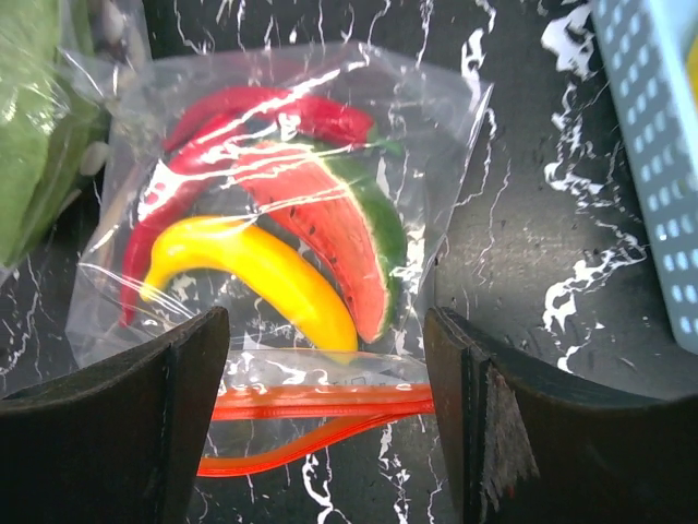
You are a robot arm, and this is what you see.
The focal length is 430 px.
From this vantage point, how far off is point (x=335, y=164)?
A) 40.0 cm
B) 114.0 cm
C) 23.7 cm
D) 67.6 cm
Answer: C
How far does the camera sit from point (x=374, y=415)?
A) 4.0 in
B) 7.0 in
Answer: B
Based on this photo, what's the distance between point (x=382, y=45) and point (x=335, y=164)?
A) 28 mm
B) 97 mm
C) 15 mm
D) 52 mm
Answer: B
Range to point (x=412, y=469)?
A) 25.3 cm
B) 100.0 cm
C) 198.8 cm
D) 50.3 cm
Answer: A
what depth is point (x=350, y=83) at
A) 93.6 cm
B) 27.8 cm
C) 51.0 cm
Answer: B
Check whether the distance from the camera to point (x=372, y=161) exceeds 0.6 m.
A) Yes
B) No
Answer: B
